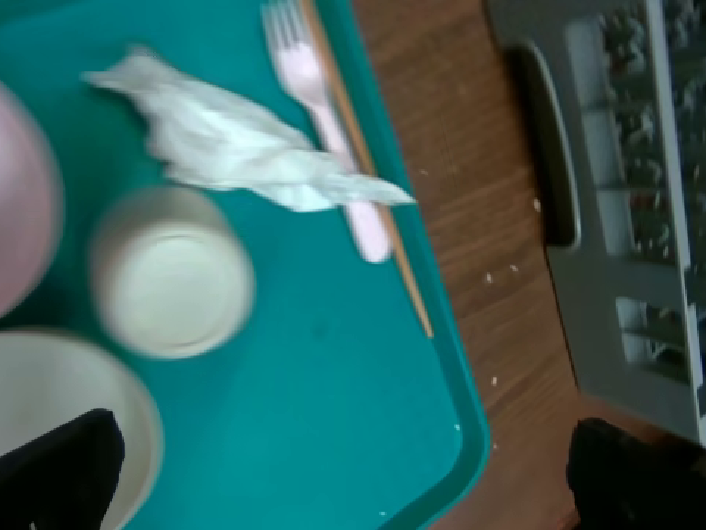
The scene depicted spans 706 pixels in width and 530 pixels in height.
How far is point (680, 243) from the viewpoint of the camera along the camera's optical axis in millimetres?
290

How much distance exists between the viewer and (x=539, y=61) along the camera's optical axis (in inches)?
11.96

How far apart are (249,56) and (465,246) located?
0.636ft

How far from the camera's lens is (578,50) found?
0.925 feet

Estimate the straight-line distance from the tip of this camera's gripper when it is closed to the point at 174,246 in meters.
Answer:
0.12

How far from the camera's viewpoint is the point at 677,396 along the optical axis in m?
0.35

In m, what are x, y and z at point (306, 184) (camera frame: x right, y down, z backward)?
(-0.026, -0.045, -0.269)

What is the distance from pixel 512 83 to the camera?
0.34 m

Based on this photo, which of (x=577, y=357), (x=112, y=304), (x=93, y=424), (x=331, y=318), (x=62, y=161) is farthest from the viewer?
(x=577, y=357)

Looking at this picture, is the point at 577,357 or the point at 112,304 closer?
the point at 112,304

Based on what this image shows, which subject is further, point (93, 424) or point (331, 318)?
point (331, 318)

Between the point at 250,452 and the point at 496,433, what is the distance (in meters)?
0.21

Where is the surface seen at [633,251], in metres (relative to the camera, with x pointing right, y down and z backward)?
(0.187, -0.009, -0.319)

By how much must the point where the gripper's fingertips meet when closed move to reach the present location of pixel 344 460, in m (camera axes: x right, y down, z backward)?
(-0.004, 0.104, -0.243)

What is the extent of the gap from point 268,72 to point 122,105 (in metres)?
0.08

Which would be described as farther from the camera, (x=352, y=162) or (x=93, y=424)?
(x=352, y=162)

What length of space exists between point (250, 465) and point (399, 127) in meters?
0.24

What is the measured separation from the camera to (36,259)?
0.640 ft

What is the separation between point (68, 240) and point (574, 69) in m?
0.30

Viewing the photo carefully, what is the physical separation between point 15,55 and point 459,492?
1.308 feet

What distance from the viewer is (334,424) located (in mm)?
328

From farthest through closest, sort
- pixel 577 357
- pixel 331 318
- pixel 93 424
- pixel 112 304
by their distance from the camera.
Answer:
1. pixel 577 357
2. pixel 331 318
3. pixel 112 304
4. pixel 93 424

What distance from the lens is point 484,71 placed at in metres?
0.33

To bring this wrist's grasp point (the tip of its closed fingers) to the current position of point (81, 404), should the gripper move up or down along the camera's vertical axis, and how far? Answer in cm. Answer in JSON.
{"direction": "down", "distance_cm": 4.0}

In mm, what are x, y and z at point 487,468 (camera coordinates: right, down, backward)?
(115, 174, -407)

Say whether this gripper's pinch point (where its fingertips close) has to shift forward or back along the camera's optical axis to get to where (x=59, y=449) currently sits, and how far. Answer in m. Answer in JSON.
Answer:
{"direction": "back", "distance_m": 0.021}

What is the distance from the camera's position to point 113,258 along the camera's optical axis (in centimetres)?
17.5
